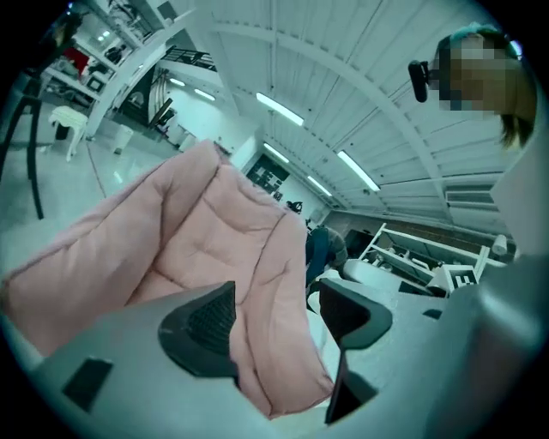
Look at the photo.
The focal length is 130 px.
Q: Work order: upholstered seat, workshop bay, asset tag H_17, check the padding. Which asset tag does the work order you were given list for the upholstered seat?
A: H_17
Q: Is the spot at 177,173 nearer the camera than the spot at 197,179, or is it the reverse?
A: the spot at 177,173
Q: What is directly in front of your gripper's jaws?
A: A pink padded chair or cushion is right in front of the jaws.
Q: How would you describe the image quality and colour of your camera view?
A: Fisheye distortion, dark corners, a teal tint and slight blur.
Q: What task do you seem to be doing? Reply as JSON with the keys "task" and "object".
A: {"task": "reaching towards or handling a padded item", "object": "pink padded chair or cushion"}
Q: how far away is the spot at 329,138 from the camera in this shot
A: 2.68 metres
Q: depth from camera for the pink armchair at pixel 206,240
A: 0.45 metres
